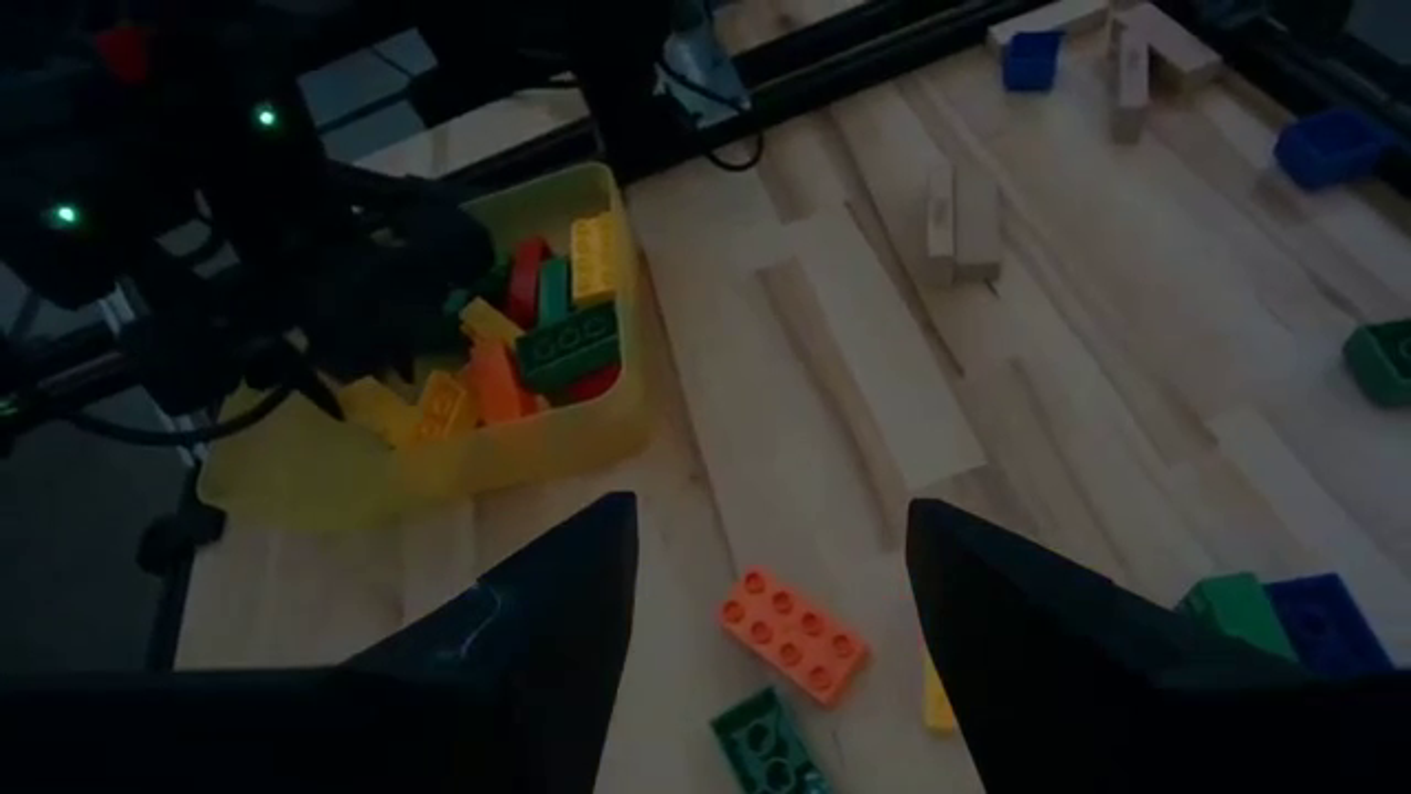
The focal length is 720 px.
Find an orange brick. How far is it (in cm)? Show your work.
Position in the image: (792, 631)
Endpoints: (733, 591), (851, 679)
Span in pixels = √((851 − 733)² + (679 − 591)²) = 147 px
Physical span ≈ 6.3 cm
Distance from the camera = focal length × physical span ÷ span in pixels = 720 × 6.3 ÷ 147 = 30.9 cm
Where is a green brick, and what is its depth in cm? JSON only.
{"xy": [770, 739], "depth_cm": 29.0}
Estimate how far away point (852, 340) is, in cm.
40.8
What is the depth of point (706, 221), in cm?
49.3
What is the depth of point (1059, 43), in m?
0.462
